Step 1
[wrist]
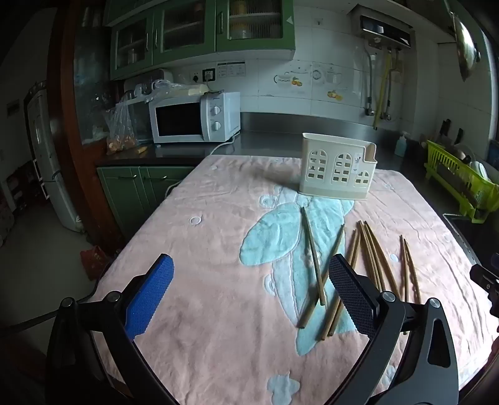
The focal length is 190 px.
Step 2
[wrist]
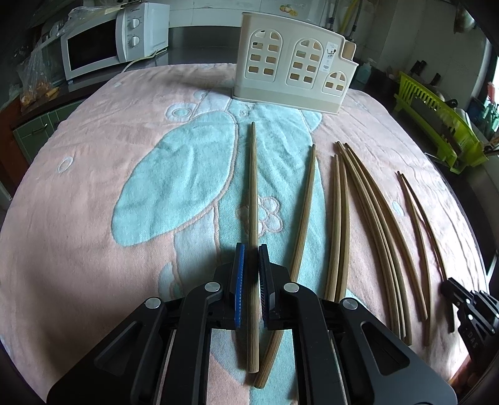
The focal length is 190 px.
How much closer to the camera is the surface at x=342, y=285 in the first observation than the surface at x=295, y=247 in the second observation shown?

50 millimetres

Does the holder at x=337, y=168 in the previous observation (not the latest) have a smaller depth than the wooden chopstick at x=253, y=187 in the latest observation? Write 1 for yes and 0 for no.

0

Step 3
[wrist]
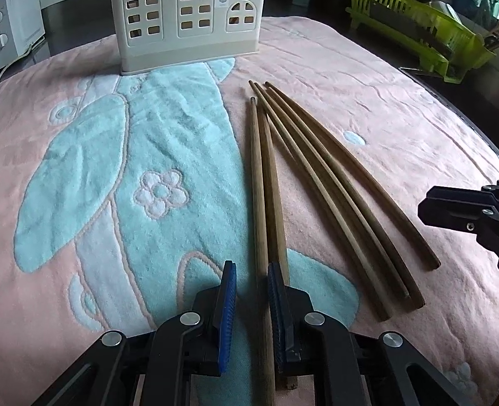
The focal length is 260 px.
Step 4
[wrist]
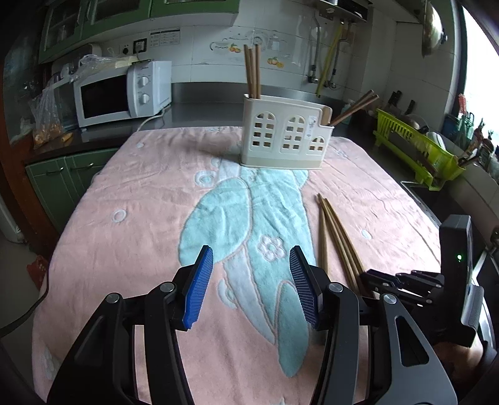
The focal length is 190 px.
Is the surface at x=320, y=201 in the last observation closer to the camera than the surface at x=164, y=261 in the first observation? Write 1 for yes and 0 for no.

0

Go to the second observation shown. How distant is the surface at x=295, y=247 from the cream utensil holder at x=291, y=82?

242 millimetres

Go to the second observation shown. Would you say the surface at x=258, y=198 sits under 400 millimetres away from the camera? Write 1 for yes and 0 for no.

1

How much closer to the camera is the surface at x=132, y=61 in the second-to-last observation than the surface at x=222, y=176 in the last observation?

104 millimetres

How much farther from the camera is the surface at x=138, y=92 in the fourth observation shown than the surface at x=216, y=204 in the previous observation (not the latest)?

420 millimetres

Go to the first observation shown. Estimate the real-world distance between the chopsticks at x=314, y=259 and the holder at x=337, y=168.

235 millimetres

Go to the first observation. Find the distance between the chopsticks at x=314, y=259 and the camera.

289 millimetres

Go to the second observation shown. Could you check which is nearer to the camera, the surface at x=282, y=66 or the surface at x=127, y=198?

The surface at x=127, y=198

